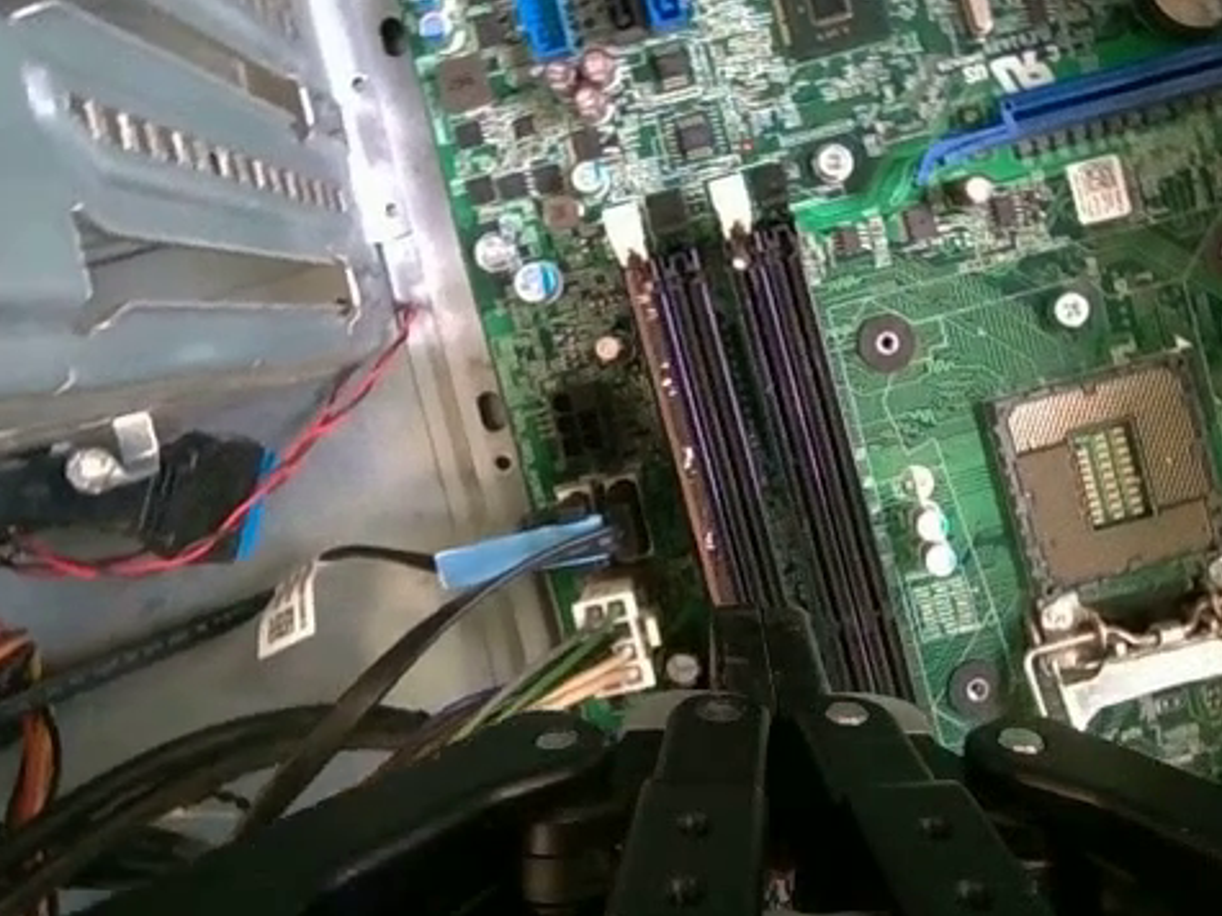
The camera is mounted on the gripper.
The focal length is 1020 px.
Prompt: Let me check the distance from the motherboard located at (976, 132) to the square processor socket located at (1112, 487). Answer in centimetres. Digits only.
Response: 8.0

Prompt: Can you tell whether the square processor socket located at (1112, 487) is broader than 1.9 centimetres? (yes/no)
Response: Yes

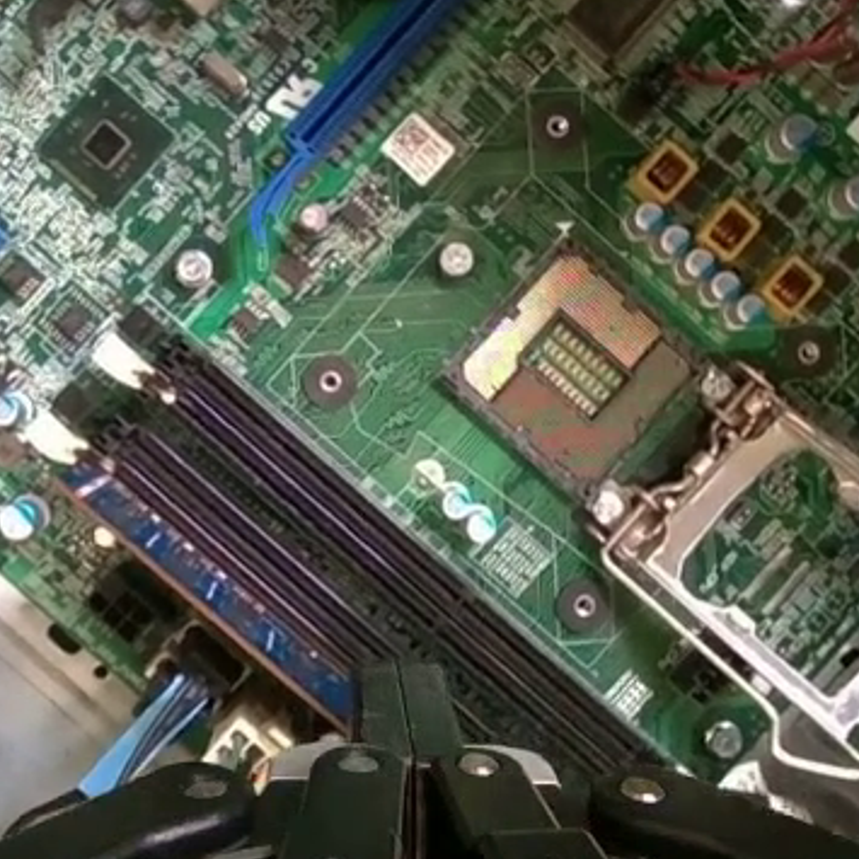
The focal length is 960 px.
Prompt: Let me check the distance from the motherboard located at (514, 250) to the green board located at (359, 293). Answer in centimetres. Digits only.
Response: 3.6

